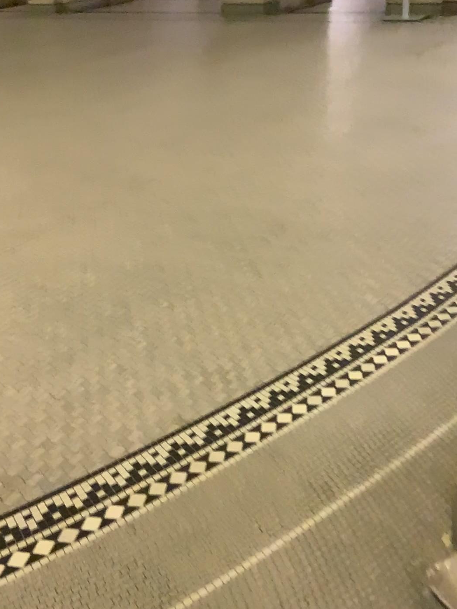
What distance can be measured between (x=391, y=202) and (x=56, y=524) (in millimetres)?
2403

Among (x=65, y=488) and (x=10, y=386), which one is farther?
(x=10, y=386)

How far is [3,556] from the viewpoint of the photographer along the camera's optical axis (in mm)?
1665

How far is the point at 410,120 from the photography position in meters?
4.74

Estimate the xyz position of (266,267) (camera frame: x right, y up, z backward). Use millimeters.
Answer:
(160, 154, -2947)

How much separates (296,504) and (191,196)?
2.34m

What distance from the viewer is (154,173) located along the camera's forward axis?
417 centimetres

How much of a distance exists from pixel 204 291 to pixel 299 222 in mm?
795

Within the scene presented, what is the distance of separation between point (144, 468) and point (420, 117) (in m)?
3.71

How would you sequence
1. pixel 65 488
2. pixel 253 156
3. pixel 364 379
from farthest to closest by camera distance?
pixel 253 156
pixel 364 379
pixel 65 488

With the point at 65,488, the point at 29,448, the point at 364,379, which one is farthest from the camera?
the point at 364,379

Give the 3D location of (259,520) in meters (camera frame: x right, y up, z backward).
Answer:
(0.08, -0.53, -1.72)

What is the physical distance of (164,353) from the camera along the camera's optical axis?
241 centimetres

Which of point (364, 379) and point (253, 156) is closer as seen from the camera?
point (364, 379)

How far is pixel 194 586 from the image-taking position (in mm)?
1556

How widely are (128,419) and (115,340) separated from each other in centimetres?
48

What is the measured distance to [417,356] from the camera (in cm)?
229

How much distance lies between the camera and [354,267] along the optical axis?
2889 millimetres

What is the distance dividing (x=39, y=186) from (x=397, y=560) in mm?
3195

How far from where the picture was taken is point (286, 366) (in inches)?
89.8

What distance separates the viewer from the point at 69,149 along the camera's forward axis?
469 cm

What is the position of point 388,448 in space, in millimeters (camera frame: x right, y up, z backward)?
(439, -397, -1919)
